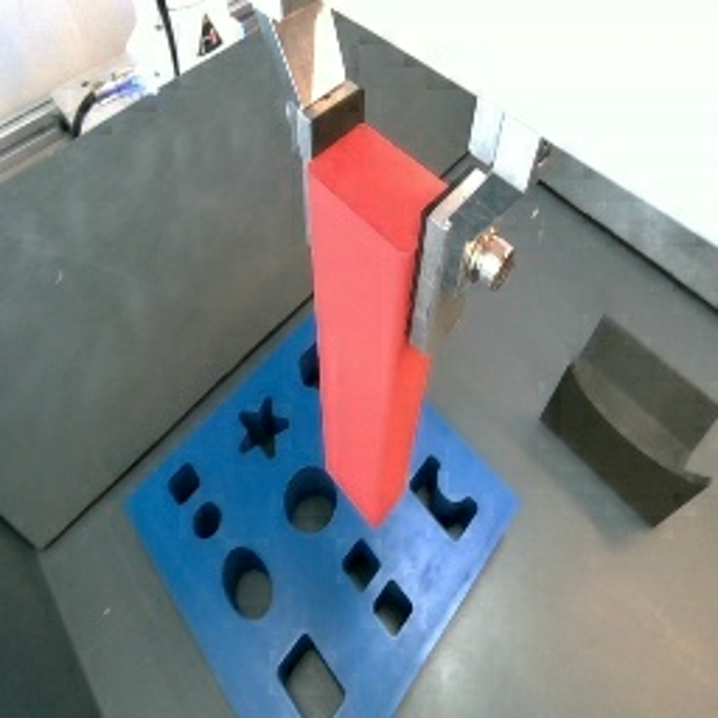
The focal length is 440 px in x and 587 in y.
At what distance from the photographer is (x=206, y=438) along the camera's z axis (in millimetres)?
385

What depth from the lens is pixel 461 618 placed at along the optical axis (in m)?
0.367

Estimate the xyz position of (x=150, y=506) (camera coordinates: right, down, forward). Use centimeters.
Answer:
(-16.4, 8.9, 35.8)

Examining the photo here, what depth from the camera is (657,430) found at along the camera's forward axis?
433 mm

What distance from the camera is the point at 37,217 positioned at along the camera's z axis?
363 mm

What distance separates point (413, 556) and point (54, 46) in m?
0.793

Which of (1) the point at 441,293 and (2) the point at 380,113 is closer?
(1) the point at 441,293

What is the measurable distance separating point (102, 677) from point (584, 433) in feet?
1.463

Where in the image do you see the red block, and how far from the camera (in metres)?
[366, 326], 0.148 metres

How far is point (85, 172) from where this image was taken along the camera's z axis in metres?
0.376

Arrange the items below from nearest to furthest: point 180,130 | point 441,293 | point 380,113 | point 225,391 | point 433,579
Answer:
1. point 441,293
2. point 433,579
3. point 180,130
4. point 225,391
5. point 380,113

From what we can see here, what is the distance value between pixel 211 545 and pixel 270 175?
28.9 centimetres

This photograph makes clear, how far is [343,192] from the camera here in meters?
0.129

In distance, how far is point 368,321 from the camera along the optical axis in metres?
0.146

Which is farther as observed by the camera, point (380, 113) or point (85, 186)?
point (380, 113)

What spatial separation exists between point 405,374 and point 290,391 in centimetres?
25.6

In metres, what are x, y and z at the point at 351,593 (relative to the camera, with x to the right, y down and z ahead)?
(0.001, 0.130, 0.329)

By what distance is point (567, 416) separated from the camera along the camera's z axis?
0.418 m
